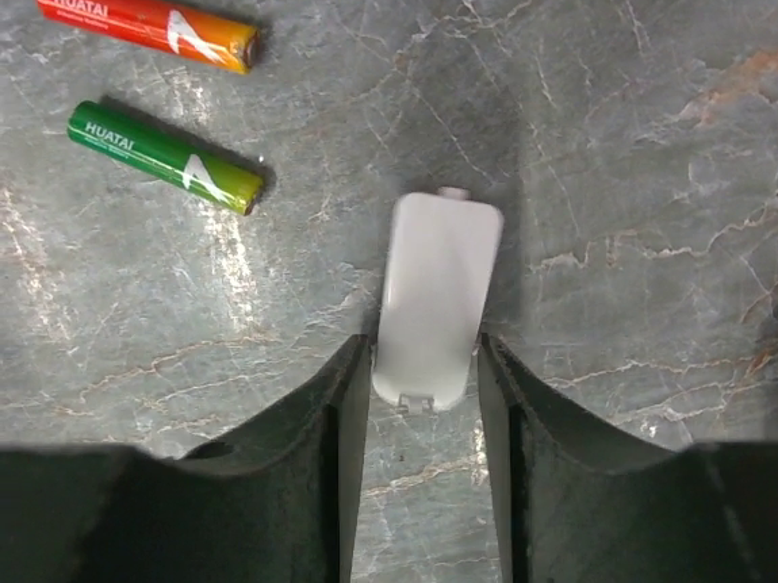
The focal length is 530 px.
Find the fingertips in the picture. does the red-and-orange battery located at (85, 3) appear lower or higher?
higher
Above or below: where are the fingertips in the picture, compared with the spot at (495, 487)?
above
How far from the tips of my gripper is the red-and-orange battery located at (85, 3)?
11.0 centimeters
